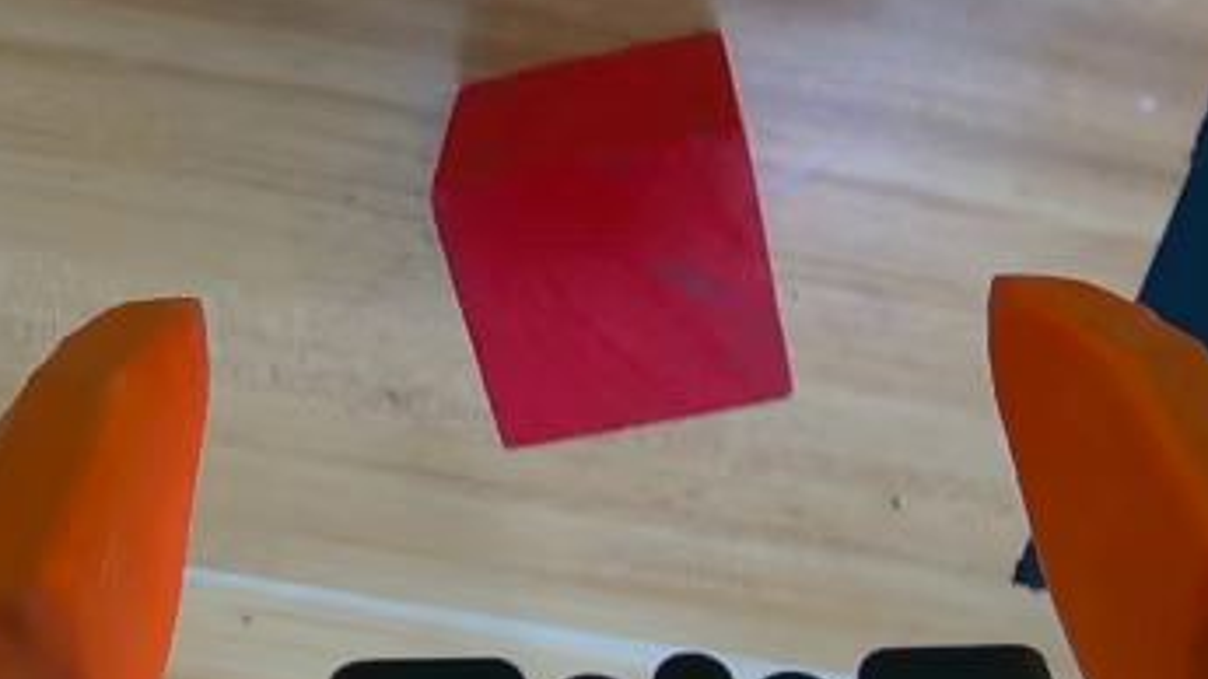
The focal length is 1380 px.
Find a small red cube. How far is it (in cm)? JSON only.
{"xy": [593, 183], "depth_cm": 16.9}
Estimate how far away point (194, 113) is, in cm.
21.2
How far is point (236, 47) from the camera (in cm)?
20.7
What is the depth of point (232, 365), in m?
0.232
